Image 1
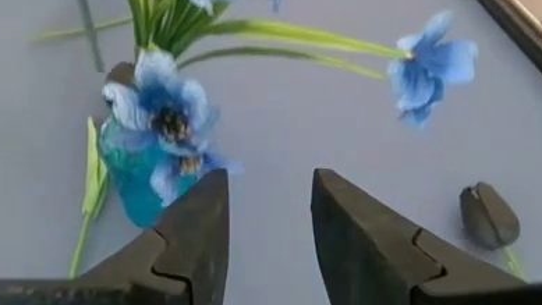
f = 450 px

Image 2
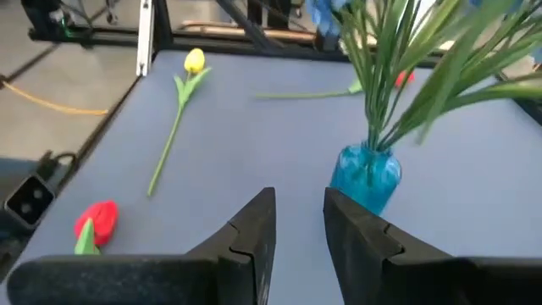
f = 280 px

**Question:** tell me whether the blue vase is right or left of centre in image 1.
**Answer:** left

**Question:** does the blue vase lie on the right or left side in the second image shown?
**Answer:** right

